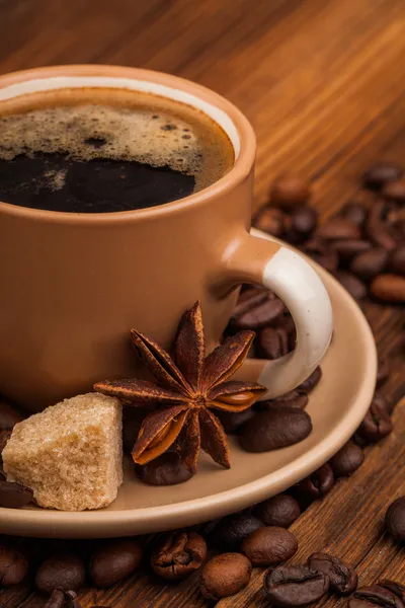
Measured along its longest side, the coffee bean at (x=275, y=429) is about 1.2 centimeters.
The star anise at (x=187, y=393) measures 2.8 centimeters across.
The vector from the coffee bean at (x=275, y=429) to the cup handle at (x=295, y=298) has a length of 2.4 centimeters.
